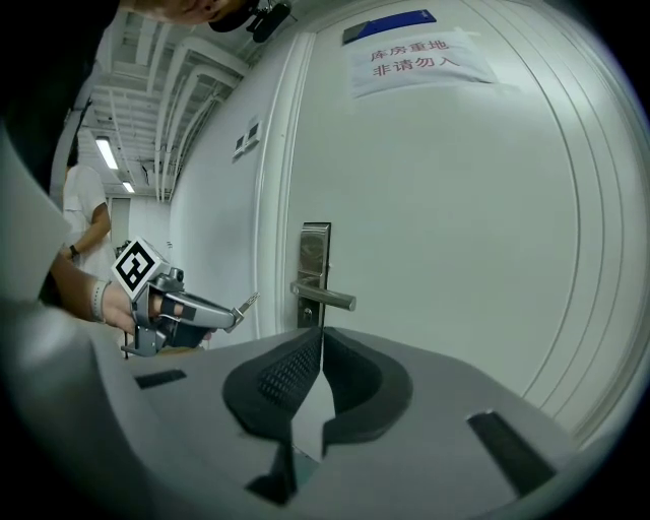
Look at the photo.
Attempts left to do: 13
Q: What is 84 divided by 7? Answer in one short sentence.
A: 84 divided by 7 is 12.
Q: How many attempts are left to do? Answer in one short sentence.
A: There are 13 attempts left to do.
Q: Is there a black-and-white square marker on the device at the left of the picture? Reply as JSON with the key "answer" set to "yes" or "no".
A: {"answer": "yes"}
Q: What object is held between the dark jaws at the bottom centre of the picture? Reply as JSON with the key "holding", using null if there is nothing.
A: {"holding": null}
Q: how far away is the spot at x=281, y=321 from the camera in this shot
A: About 40.0 cm
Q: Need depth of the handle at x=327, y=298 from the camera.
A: About 24.7 cm
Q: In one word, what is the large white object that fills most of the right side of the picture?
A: Door
